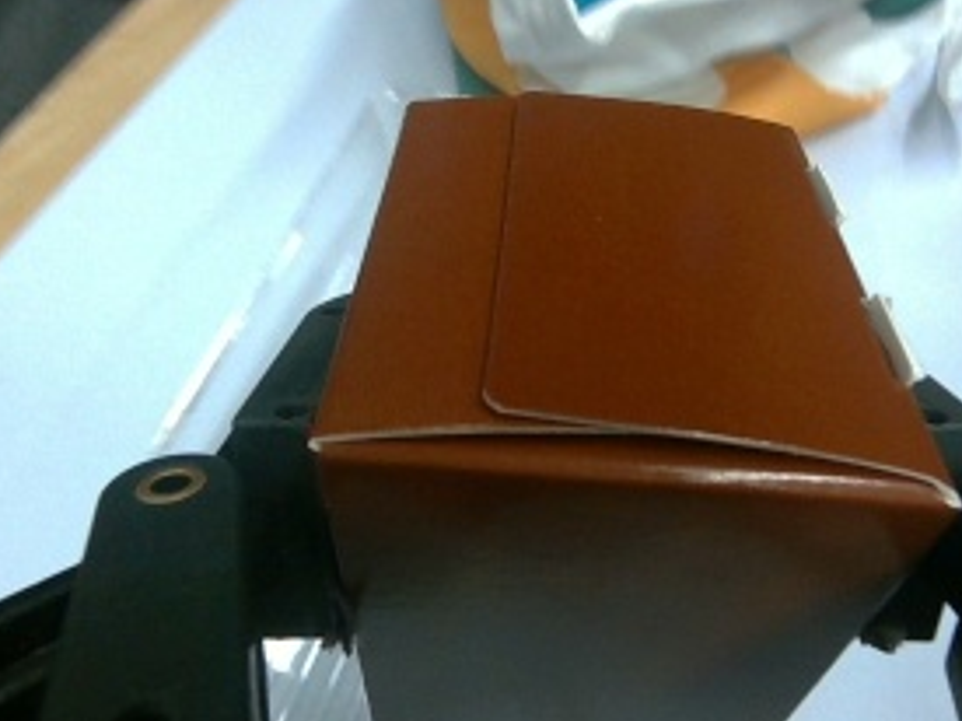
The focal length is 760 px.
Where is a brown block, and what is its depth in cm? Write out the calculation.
Location: (641, 495)
Edges: (320, 420), (918, 420)
Size in pixels = 918 - 320 = 598 px
True size ≈ 5.5 cm
Distance = focal length × true size / size in pixels = 760 × 5.5 / 598 = 7.0 cm
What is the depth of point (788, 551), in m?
0.071
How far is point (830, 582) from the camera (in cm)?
7.5
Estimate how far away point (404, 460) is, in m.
0.066
